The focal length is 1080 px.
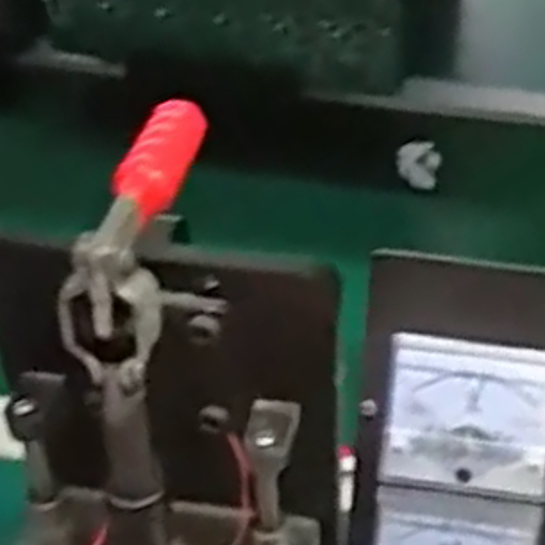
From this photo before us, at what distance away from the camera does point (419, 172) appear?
83.9 centimetres

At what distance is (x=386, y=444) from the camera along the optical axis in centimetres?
40.8

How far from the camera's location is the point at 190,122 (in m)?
0.38

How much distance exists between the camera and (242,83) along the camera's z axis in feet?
3.10

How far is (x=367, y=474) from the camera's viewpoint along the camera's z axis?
0.42 meters

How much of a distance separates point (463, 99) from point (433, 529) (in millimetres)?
564

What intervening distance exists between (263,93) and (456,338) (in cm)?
58.6

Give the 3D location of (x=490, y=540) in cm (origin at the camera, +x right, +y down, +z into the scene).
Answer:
(8.5, 10.4, 41.7)

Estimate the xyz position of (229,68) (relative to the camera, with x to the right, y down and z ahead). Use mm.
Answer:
(-35, -173, 927)

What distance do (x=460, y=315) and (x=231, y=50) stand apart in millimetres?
555

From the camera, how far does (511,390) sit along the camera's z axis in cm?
40.1

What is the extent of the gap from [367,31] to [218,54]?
0.13m

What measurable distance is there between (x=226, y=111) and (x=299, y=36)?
0.398 feet

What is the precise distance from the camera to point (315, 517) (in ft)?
1.40

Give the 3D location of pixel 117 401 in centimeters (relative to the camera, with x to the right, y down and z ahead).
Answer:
(-4.8, 4.0, 35.1)

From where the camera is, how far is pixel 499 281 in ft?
1.31

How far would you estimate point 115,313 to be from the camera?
0.33 m

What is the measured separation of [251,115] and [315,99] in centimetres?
6.3
